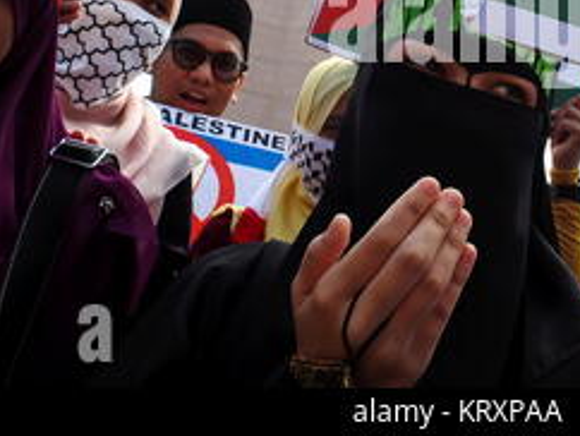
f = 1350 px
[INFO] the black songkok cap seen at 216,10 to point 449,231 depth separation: 3.4ft.
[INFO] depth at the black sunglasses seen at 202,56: 7.7ft.
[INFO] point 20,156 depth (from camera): 4.7ft.
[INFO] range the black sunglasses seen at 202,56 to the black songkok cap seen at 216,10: 0.3ft.
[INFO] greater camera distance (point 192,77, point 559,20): Point 192,77.
